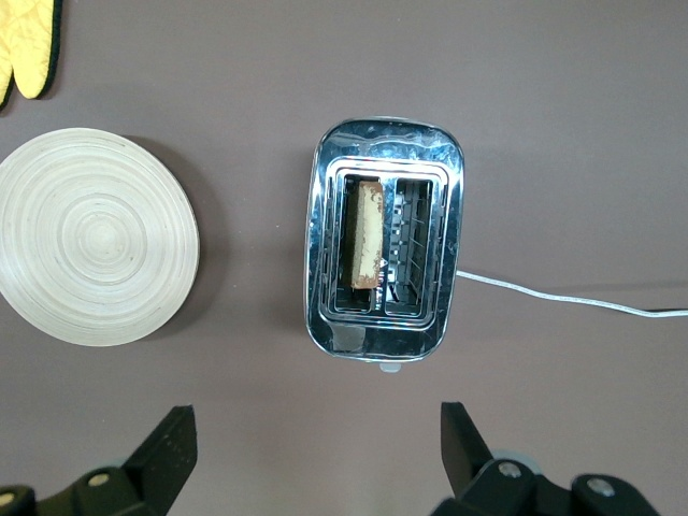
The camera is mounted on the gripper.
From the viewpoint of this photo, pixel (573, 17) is 548 millimetres away.
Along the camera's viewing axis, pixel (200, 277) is 615 millimetres out.
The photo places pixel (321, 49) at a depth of 562 millimetres.
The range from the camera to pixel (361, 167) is 407 millimetres.
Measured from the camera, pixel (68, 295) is 600 millimetres away.
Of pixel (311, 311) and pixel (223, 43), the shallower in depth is pixel (311, 311).
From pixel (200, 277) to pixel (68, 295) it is 191 millimetres.
